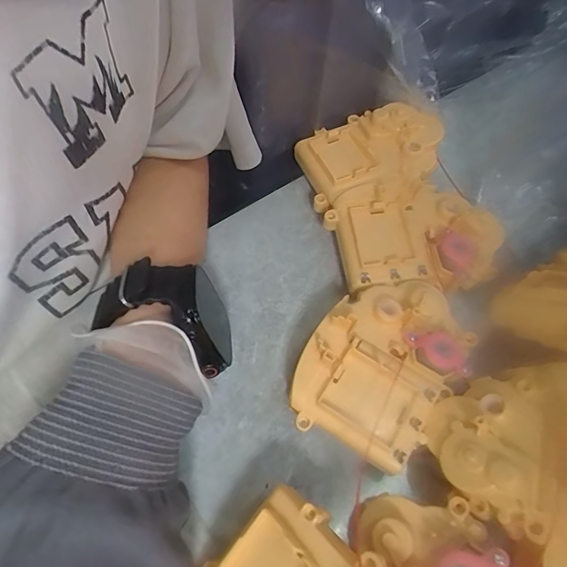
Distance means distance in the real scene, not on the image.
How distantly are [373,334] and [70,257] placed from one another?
0.16 meters

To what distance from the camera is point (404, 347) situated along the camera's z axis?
8.64 inches

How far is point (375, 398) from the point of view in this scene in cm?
20.8

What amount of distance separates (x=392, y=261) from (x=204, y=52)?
14.7 cm

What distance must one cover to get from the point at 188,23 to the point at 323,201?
12.5cm

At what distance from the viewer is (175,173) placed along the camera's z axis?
0.25 meters

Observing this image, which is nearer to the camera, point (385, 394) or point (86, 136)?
point (86, 136)

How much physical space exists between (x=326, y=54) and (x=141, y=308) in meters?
0.18

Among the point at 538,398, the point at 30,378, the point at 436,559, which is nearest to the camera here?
the point at 436,559

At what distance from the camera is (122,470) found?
15.2cm

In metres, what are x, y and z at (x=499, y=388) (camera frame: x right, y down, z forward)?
(0.106, 0.051, 0.209)

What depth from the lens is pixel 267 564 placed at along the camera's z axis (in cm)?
16.7

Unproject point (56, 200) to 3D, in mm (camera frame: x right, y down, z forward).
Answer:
(-99, -36, 186)

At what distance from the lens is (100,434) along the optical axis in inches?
5.98

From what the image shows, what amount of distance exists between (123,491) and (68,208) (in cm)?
12.4

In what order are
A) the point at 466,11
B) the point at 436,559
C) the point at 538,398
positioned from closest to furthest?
the point at 436,559
the point at 538,398
the point at 466,11

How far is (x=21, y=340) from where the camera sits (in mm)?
227

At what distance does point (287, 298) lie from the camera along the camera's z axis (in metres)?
0.26

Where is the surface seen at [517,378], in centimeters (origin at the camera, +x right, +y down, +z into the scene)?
(11.3, 4.6, 20.7)

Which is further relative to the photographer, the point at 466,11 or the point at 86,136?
the point at 466,11

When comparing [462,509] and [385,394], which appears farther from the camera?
[385,394]

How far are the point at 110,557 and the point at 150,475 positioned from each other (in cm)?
2.9

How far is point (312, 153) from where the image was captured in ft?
0.93
